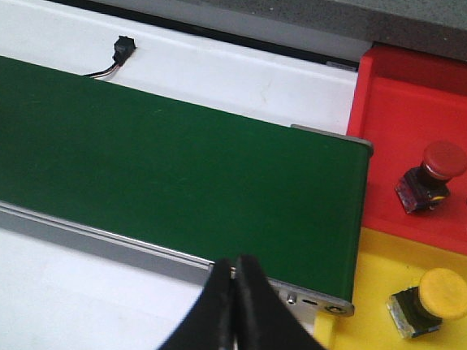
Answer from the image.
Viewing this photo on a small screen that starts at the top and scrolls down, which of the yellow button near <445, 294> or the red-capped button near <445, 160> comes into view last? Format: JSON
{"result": "the yellow button"}
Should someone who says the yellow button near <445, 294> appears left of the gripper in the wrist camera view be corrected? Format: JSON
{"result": "yes"}
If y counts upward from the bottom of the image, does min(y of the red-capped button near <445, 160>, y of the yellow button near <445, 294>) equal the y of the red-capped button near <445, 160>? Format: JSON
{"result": "no"}
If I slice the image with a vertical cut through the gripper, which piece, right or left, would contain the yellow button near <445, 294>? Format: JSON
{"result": "right"}
